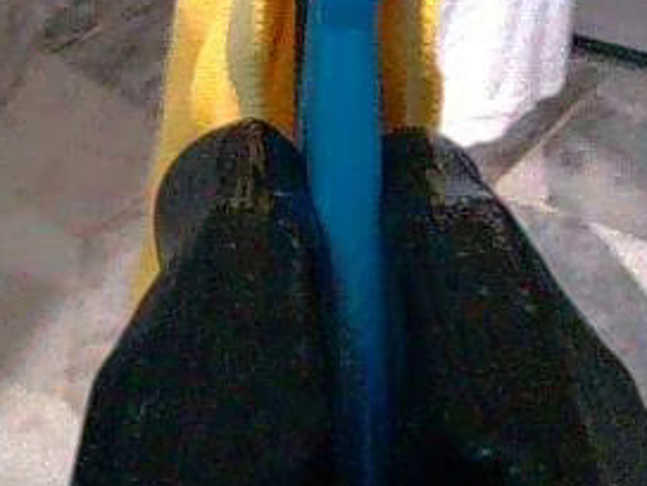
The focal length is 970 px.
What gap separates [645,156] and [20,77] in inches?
32.06

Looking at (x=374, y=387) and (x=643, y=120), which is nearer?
(x=374, y=387)

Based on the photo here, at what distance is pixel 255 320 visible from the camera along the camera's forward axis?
65 mm

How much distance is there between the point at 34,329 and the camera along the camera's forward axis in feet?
3.244

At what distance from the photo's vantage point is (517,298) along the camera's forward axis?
0.070 metres

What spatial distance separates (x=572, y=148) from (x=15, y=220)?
2.226 feet

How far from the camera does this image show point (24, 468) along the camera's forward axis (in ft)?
2.921

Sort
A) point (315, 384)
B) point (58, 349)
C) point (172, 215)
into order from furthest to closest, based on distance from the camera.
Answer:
point (58, 349), point (172, 215), point (315, 384)

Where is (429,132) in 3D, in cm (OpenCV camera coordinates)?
(1.0, -1.0, 9.0)

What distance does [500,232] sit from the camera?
75 mm

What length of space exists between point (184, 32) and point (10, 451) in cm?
85.4

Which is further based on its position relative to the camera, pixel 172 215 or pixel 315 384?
pixel 172 215

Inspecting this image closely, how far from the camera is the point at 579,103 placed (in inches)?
50.00

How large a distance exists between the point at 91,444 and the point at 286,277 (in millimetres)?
17

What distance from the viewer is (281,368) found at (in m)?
0.062

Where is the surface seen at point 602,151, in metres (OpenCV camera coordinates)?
(0.342, -0.115, 1.208)

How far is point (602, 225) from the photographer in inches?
44.27

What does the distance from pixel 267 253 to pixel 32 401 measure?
0.923 meters

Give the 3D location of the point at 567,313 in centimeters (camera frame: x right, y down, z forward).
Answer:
(1.7, 0.5, 7.1)

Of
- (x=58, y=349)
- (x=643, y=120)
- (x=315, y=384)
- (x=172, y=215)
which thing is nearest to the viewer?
(x=315, y=384)

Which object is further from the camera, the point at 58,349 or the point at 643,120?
the point at 643,120

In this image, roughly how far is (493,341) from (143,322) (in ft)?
0.078

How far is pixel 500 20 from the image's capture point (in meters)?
0.961
